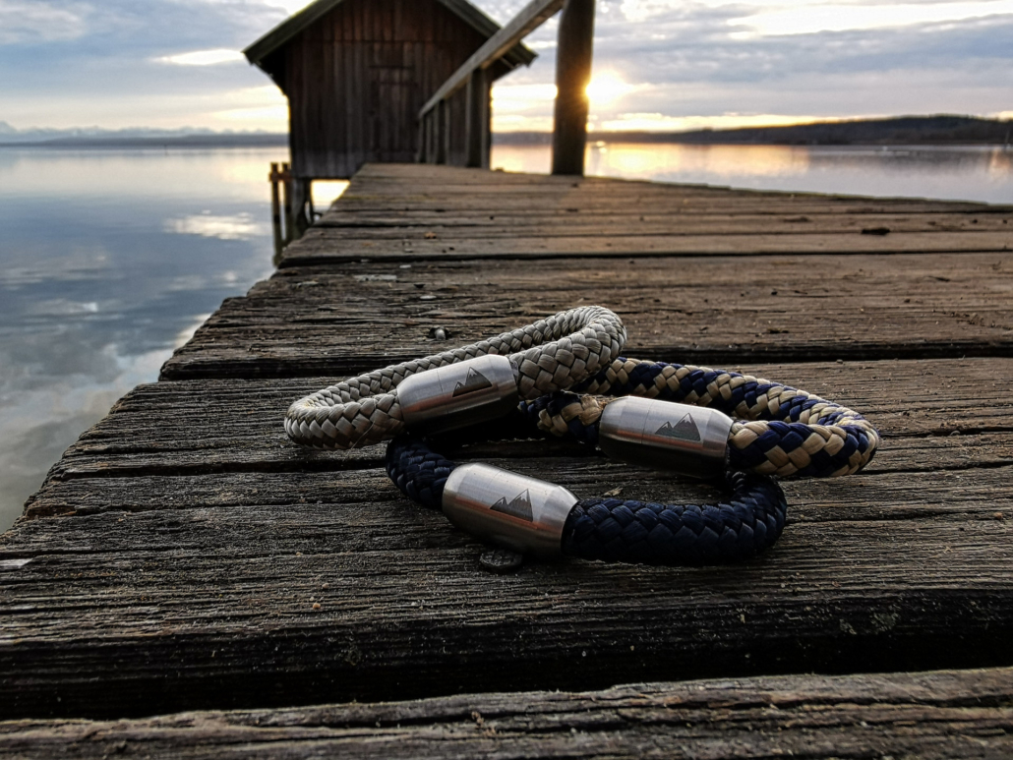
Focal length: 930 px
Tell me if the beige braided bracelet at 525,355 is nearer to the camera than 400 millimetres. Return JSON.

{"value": true}

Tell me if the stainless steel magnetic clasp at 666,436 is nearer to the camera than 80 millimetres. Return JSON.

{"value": false}

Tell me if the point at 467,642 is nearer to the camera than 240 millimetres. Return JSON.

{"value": true}

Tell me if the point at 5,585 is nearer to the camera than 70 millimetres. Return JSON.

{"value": false}

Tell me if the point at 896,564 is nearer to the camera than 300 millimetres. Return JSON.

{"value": true}

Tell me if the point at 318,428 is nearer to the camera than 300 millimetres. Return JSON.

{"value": true}

